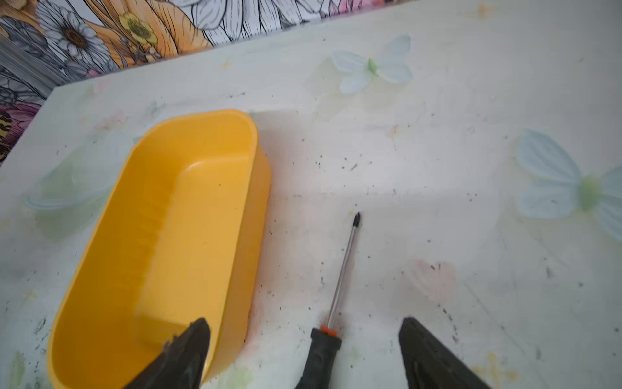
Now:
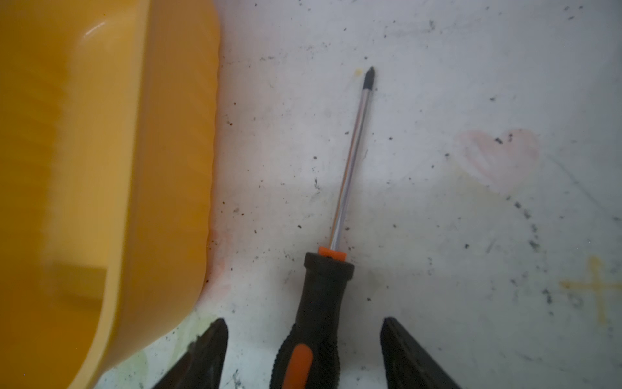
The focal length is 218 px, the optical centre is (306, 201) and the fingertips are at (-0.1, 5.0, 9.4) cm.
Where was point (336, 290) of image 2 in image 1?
[330, 357]
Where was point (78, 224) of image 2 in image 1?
[162, 289]
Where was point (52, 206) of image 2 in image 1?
[147, 274]
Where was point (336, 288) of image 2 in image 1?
[329, 356]
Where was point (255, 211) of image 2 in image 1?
[281, 294]
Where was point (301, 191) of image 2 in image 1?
[312, 284]
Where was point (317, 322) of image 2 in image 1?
[317, 380]
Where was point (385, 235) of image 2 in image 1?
[363, 321]
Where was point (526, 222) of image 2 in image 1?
[450, 323]
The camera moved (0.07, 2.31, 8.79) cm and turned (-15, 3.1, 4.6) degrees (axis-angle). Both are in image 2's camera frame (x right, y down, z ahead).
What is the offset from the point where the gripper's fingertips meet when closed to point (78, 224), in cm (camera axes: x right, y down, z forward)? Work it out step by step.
Match in image 1: (162, 289)
Lens distortion: small
Corrected for the turn = (162, 289) rotated by (15, -3.1, -4.6) degrees = (161, 241)
Disparity in x = 161 - 78 = 83 px
Pixels from centre = 161 - 306 = -145 px
Depth = (focal length * move right - pixels from centre * move ahead) / disparity = (218 * 0.07 - (-145) * 8.79) / 83 = (15.26 - (-1274.55)) / 83 = 1289.81 / 83 = 15.5 cm
Right of the camera = (x - centre x) * depth / focal length = (78 - 306) * 15.5 / 218 = -16.2 cm
Down from the camera = (y - centre y) * depth / focal length = (224 - 201) * 15.5 / 218 = 1.6 cm
Offset = (right, down, depth) - fingertips = (-16.2, 1.6, 15.5) - (-0.1, 5.0, 9.4) = (-16.1, -3.4, 6.1) cm
Between the fingers? no
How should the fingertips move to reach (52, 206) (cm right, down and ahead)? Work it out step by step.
Match in image 1: (147, 274)
Lens distortion: small
Corrected for the turn = (147, 274) rotated by (15, -3.1, -4.6) degrees = (142, 229)
Disparity in x = 142 - 52 = 90 px
Pixels from centre = 142 - 306 = -164 px
Depth = (focal length * move right - pixels from centre * move ahead) / disparity = (218 * 0.07 - (-164) * 8.79) / 90 = (15.26 - (-1441.56)) / 90 = 1456.82 / 90 = 16.2 cm
Right of the camera = (x - centre x) * depth / focal length = (52 - 306) * 16.2 / 218 = -18.9 cm
Down from the camera = (y - centre y) * depth / focal length = (206 - 201) * 16.2 / 218 = 0.4 cm
Offset = (right, down, depth) - fingertips = (-18.9, 0.4, 16.2) - (-0.1, 5.0, 9.4) = (-18.8, -4.6, 6.8) cm
Between the fingers? no
